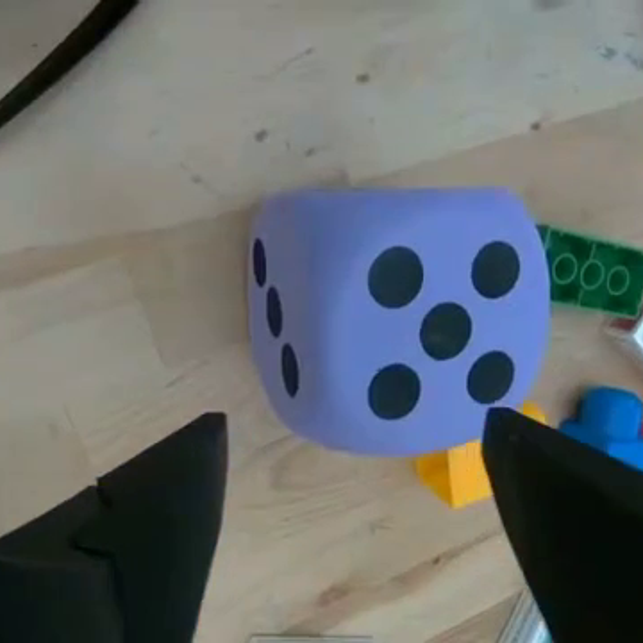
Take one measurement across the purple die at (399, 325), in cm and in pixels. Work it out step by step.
Physical size ≈ 7.5 cm
Edge pixels: (397, 189), (401, 453)
Size in the image = √((401 − 397)² + (453 − 189)²) = 264 px
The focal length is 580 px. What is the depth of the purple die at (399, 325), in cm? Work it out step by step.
Distance = focal length × physical size / size in the image = 580 × 7.5 / 264 = 16.5 cm
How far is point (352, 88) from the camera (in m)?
0.221
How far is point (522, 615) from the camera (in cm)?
31.3
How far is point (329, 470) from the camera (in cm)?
25.4
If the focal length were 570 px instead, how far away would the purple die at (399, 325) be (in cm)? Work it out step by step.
Distance = focal length × physical size / size in the image = 570 × 7.5 / 264 = 16.2 cm
